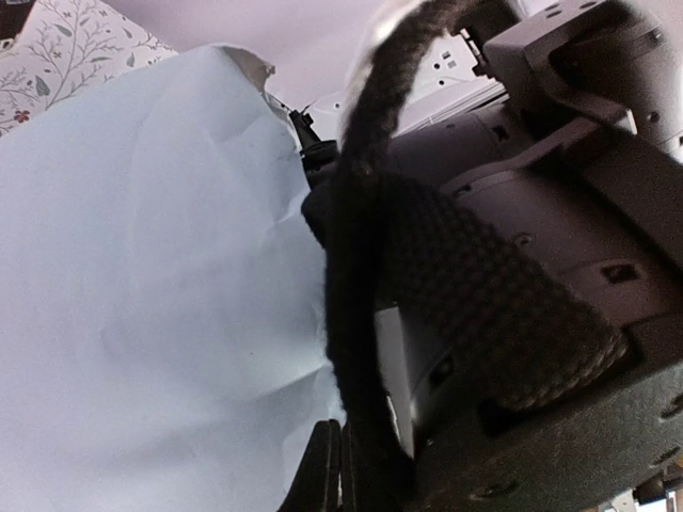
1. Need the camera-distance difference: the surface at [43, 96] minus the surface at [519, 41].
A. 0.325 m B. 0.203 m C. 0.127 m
B.
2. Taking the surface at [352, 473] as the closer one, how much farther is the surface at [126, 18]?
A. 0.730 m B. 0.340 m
B.
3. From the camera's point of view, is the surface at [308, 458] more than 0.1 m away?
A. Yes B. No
B.
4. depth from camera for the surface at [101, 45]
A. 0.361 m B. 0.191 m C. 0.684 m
A.
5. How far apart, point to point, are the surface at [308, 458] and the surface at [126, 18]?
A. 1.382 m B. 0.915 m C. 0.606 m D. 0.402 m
C.
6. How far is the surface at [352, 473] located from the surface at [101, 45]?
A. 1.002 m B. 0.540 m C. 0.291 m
B.
